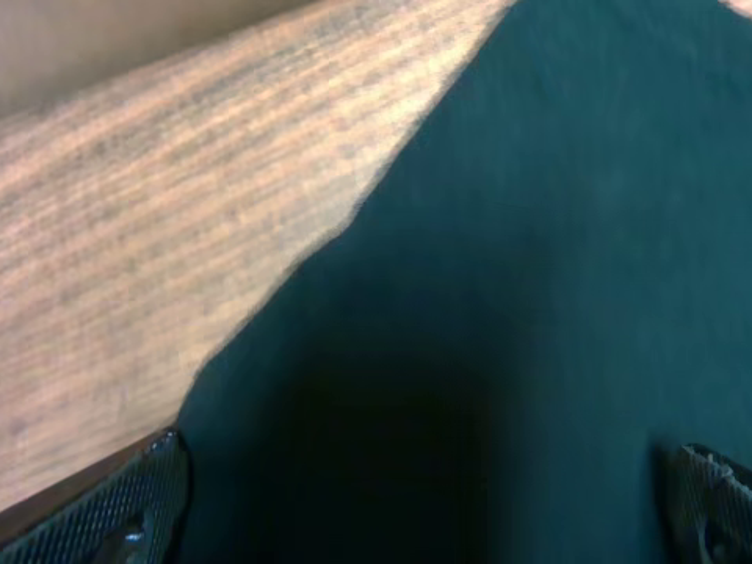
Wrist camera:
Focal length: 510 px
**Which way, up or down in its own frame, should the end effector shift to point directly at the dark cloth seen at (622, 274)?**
For pointing at the dark cloth seen at (622, 274), the required vertical shift in the gripper's own frame is up.

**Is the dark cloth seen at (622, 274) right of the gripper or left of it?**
Compared with the jaws, the dark cloth seen at (622, 274) is off to the right.

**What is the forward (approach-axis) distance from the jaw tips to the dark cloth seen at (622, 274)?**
The forward distance from the fingertips along the gripper's axis to the dark cloth seen at (622, 274) is 3.7 cm.

